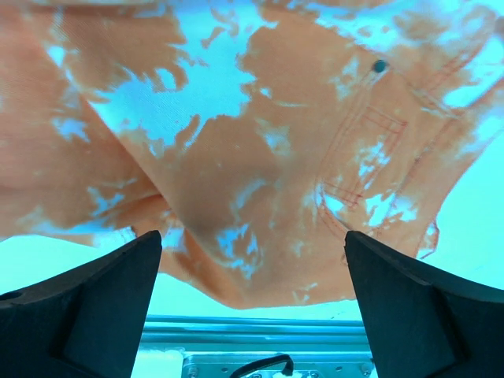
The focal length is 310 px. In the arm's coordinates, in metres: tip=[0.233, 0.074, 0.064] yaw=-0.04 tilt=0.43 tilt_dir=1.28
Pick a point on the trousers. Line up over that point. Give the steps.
Trousers: pixel (260, 157)
Going straight down, the gripper lands at: (243, 201)
Offset right in the image ≈ 0.010 m
Offset up in the image ≈ 0.026 m
Image right, in the arm's axes = (cos(yaw), sin(yaw)) = (cos(-0.04), sin(-0.04)) = (0.999, -0.040)
Image up, in the arm's axes = (-sin(yaw), cos(yaw)) = (0.040, 0.999)
Move = offset right · image right + offset up · image up = 0.010 · (0.999, -0.040) + 0.026 · (0.040, 0.999) = (0.011, 0.026) m
Target = tip + move = (0.233, 0.074) + (0.011, 0.026) = (0.244, 0.100) m
Length of the move = √(0.011² + 0.026²) = 0.028 m
Lined up already (within 0.02 m)? 0.028 ≥ 0.02, so no
